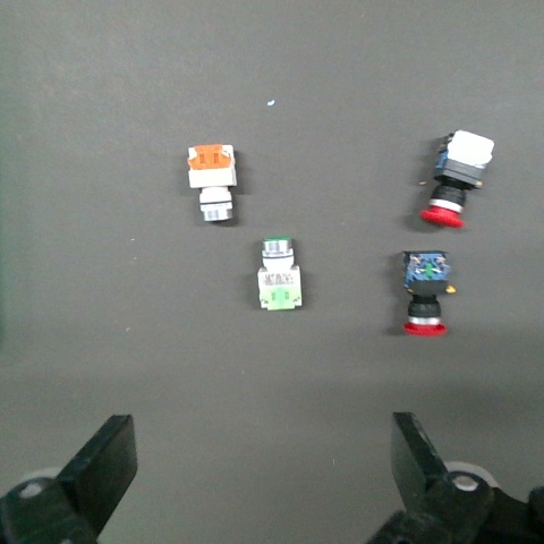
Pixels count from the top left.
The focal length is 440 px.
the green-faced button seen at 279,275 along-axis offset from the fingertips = 22 cm.
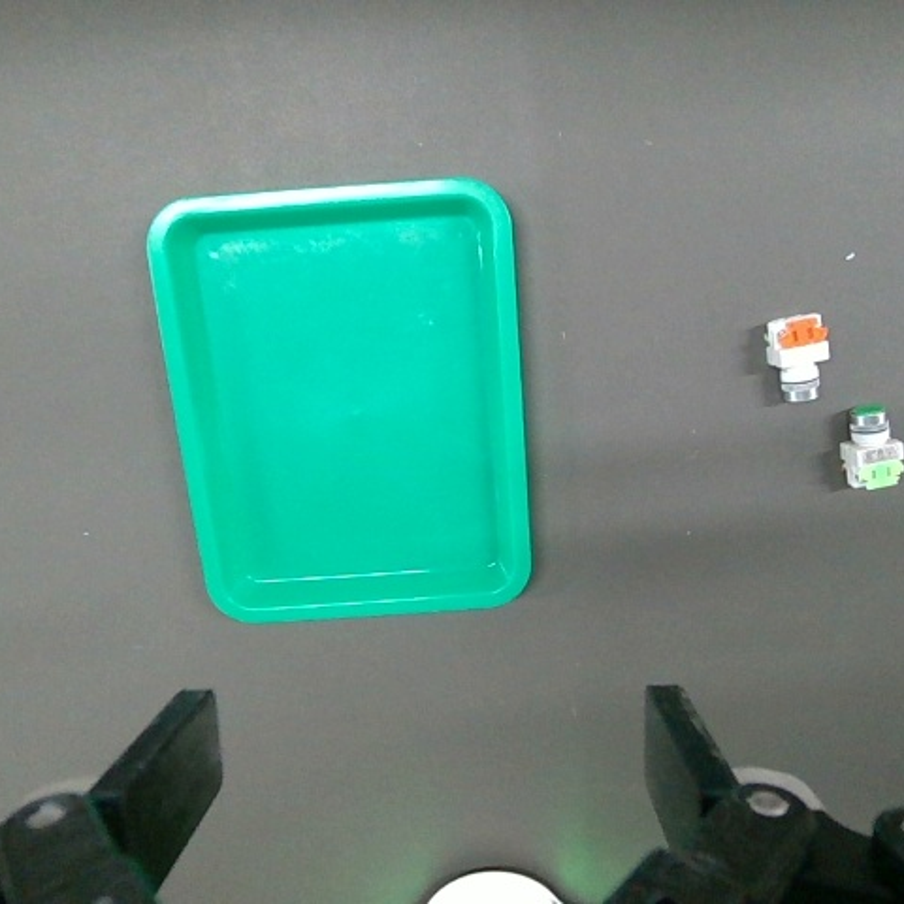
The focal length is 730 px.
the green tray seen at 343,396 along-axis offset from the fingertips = 42 cm.
